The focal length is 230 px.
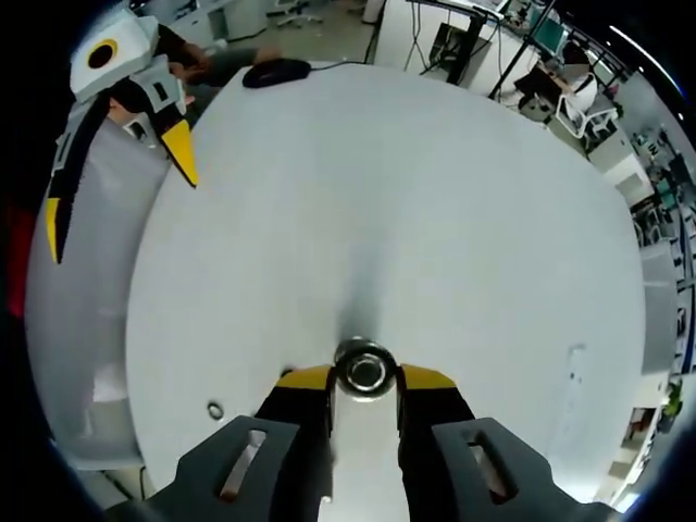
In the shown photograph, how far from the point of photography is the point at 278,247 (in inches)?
7.86

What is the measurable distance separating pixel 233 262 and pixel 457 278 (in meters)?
0.212

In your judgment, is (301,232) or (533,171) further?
(533,171)

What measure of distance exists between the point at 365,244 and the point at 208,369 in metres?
0.191

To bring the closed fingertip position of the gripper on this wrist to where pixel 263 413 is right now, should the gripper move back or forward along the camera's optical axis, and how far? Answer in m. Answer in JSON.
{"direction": "back", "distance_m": 0.063}

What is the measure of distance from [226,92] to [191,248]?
0.933 ft

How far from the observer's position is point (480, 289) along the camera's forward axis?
0.207 m

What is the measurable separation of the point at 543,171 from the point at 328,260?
37.5 cm

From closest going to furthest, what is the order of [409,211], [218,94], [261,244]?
[261,244] < [409,211] < [218,94]

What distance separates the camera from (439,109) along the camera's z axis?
10.79 inches

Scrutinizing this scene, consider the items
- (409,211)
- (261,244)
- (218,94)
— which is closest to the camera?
(261,244)

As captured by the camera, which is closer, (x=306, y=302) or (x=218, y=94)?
(x=306, y=302)

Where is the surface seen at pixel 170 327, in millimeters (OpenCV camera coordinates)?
(-190, 63, 169)

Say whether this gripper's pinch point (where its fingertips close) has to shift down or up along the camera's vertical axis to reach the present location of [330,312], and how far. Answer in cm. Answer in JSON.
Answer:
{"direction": "up", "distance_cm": 2.2}

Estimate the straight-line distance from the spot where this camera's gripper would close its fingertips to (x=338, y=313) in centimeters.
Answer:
7.1

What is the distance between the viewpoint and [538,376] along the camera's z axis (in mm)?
187

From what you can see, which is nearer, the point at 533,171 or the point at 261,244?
the point at 261,244

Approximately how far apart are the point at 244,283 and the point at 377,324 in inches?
4.87

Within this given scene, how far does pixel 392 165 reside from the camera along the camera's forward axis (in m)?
0.233

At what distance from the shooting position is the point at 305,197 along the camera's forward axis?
0.214m

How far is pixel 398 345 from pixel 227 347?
0.496 feet

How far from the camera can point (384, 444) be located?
16.2 centimetres

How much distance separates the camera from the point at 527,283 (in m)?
0.214

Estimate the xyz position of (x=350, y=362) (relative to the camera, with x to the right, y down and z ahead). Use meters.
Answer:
(-0.004, 0.054, 0.119)

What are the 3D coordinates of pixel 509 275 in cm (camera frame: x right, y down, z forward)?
(16.6, 1.1, 21.4)

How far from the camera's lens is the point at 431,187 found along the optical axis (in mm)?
231

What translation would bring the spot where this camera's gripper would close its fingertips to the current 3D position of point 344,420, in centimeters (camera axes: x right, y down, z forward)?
(-1.6, 7.2, 4.1)
